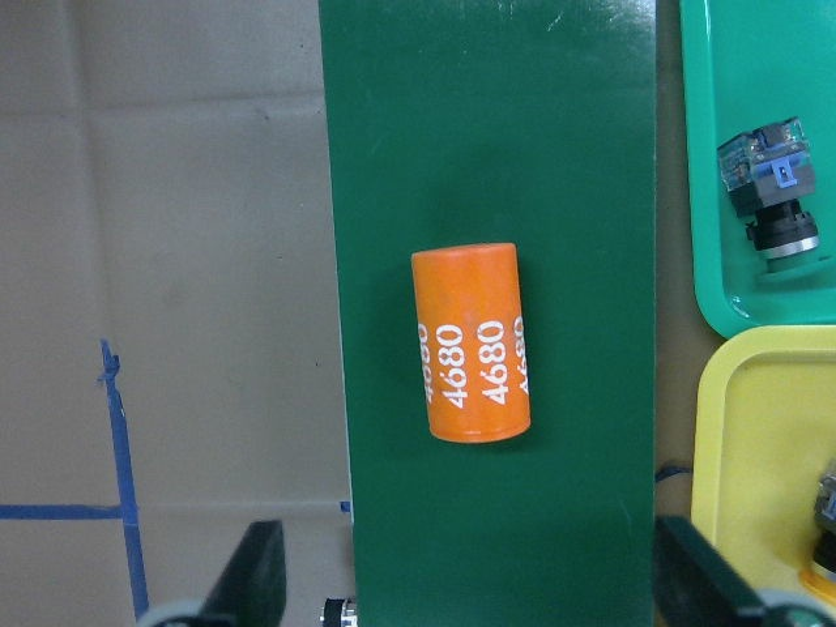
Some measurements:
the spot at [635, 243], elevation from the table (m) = 0.071
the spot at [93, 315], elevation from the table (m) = 0.000
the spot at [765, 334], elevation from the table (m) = 0.031
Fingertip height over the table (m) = 0.204
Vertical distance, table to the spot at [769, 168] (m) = 0.034
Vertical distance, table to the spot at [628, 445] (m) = 0.072
